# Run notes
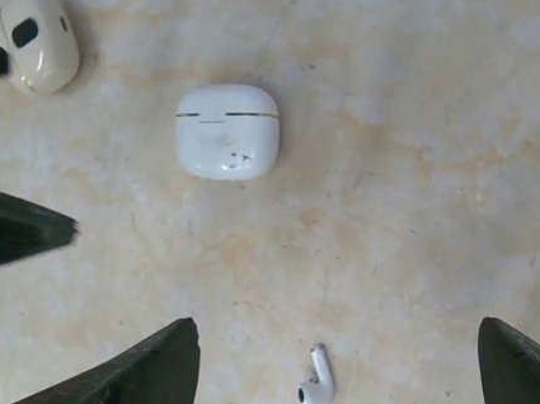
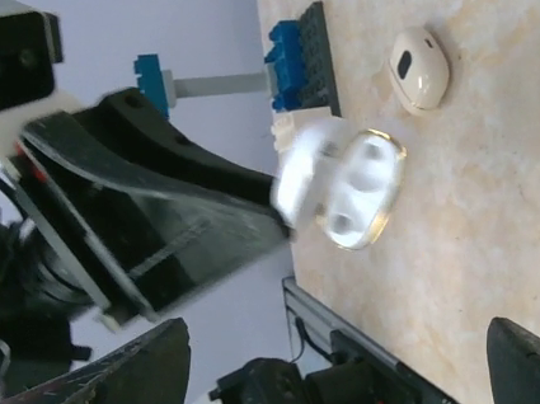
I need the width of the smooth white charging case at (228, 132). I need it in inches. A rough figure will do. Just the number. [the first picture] 2
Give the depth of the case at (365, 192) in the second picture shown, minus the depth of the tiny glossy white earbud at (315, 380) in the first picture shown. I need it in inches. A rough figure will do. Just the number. -3
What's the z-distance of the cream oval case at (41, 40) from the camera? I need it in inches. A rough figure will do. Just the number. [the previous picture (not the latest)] 11
